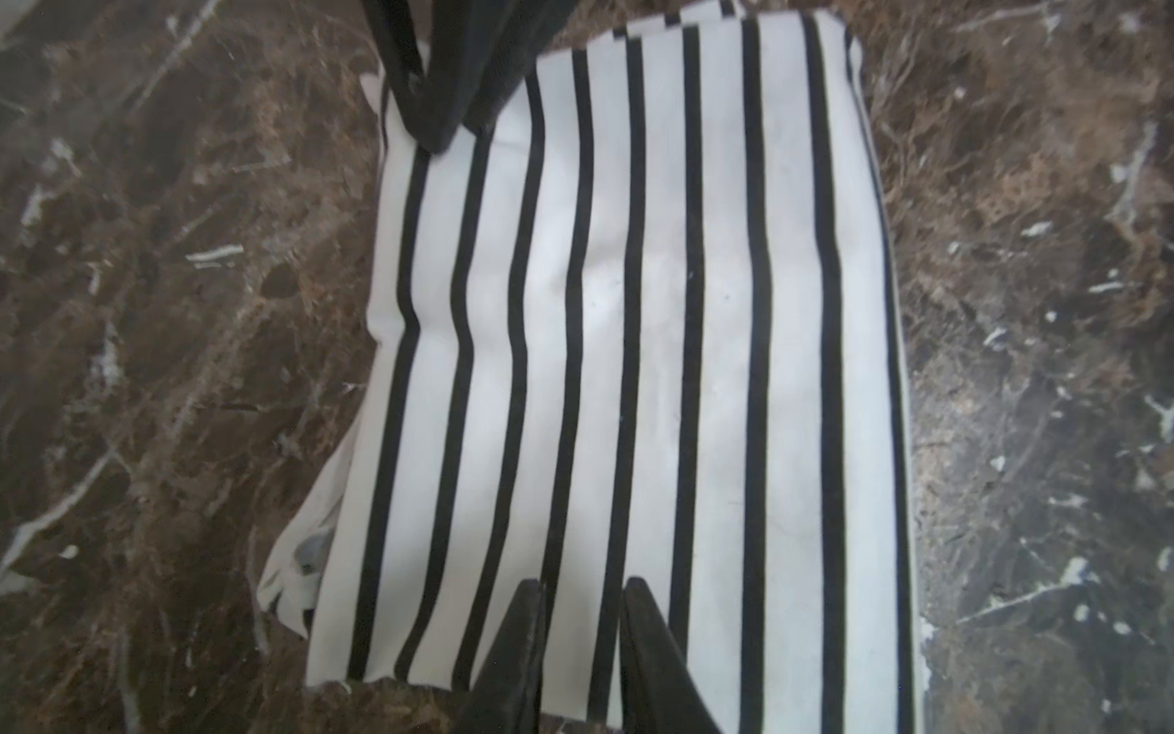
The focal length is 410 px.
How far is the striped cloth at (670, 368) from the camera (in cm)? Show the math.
Actual size ≈ 16.4 cm
Edges: (371, 373), (902, 365)
Size in pixels = √((902 - 371)² + (373 - 365)²) = 531 px
Distance from the camera = focal length · actual size / size in pixels = 410 · 16.4 / 531 = 12.7 cm
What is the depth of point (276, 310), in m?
0.168
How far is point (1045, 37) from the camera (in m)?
0.160
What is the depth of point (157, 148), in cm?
19.0
